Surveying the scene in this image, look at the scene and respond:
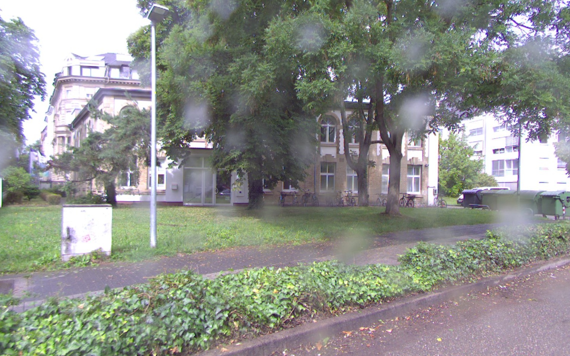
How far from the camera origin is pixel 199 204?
70.7 ft

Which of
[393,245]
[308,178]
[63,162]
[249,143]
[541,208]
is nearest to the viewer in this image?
[393,245]

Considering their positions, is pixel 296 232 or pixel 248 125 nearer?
pixel 296 232

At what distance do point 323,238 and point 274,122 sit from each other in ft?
16.4

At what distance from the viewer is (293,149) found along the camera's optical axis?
14334mm

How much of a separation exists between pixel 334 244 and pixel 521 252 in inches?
142

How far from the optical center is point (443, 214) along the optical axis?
54.2 feet

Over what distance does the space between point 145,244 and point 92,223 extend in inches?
48.3

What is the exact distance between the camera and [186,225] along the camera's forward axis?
38.7 ft

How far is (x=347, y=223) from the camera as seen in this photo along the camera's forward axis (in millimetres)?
11797

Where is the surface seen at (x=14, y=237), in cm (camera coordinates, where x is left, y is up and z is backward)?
(596, -126, -758)

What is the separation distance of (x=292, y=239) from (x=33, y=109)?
3007 centimetres

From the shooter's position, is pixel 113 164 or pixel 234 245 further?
pixel 113 164

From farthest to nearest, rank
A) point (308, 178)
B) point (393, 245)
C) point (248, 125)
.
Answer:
point (308, 178)
point (248, 125)
point (393, 245)

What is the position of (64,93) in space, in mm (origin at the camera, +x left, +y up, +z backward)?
(31545, 11570, -49818)

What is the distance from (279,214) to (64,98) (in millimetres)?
47914

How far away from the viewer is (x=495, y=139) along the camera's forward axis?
51.7 meters

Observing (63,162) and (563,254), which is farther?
(63,162)

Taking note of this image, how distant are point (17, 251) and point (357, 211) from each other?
44.0ft

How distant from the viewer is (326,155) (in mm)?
27162

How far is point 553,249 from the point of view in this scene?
7373mm

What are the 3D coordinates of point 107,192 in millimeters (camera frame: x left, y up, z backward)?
(10071, -815, -19636)

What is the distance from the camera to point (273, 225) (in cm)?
1102
